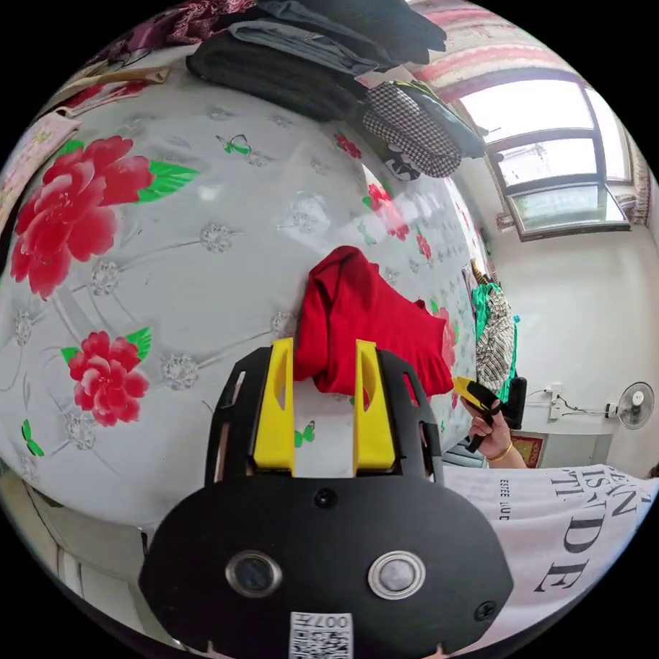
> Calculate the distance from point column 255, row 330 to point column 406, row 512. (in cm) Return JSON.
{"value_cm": 19.6}
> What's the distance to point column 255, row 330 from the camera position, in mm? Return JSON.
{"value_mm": 201}
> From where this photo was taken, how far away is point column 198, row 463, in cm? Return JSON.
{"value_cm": 13.9}
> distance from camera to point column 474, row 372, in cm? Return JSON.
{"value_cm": 79.1}
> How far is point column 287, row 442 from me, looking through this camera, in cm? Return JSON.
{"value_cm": 6.4}
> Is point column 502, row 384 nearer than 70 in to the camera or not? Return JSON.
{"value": true}
